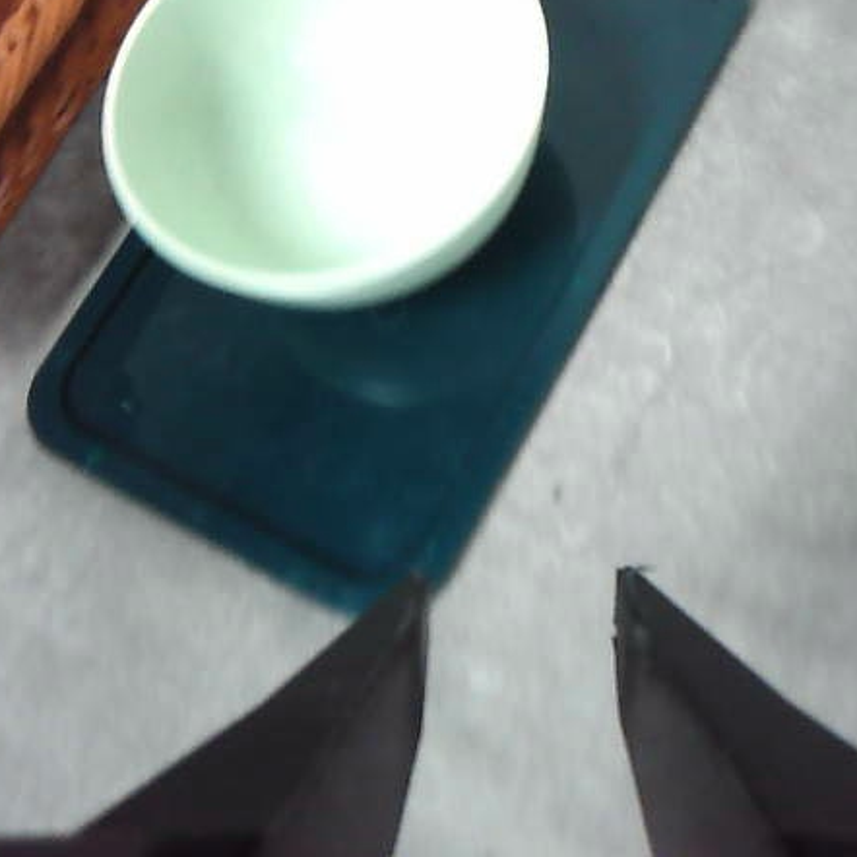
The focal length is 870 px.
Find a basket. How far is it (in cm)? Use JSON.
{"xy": [51, 14], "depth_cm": 28.1}
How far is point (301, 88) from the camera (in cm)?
29.9
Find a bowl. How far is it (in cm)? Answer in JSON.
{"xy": [322, 111], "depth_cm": 30.3}
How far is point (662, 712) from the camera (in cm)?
9.5
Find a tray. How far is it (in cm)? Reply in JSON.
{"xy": [340, 448], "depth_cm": 28.4}
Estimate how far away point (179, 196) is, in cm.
27.1
